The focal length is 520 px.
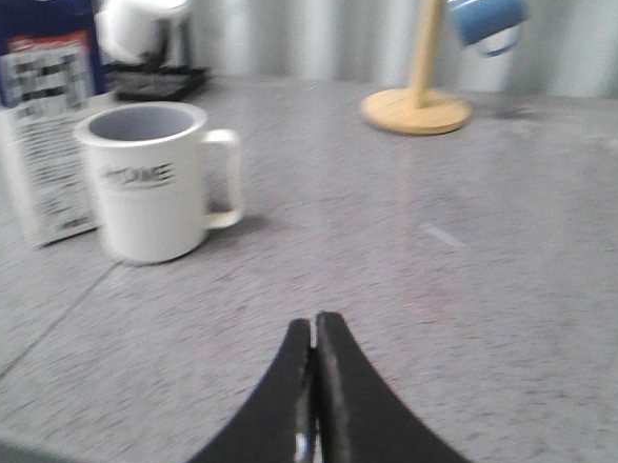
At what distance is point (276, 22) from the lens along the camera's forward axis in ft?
2.571

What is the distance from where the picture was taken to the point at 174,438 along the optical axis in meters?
0.263

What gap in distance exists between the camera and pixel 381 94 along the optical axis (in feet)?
2.207

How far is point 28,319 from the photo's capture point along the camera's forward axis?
0.336 meters

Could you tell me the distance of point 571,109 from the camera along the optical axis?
0.665 metres

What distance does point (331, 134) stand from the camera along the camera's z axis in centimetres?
59.9

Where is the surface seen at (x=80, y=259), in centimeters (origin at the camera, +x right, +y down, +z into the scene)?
(-17.1, 2.1, 39.1)

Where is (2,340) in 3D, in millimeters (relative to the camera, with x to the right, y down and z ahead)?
(-187, 66, 320)

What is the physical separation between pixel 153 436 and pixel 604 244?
349 mm

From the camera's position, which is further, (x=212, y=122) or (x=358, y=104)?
(x=358, y=104)

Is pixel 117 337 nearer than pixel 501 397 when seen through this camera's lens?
No

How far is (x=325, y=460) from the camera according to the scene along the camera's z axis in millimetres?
86

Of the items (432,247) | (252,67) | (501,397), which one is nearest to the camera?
(501,397)

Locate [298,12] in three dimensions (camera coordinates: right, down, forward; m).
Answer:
(-0.016, -0.329, 0.769)

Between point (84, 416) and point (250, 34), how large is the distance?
0.661 meters

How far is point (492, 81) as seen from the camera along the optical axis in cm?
76.3

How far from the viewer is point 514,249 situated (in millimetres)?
399

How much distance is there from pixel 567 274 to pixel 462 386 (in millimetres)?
142

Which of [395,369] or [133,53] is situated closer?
[395,369]

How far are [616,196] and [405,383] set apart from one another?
1.013 ft

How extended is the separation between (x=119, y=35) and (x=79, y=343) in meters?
0.442

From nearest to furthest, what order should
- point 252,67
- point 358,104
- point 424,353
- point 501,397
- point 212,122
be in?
1. point 501,397
2. point 424,353
3. point 212,122
4. point 358,104
5. point 252,67

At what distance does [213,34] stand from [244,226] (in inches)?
19.65
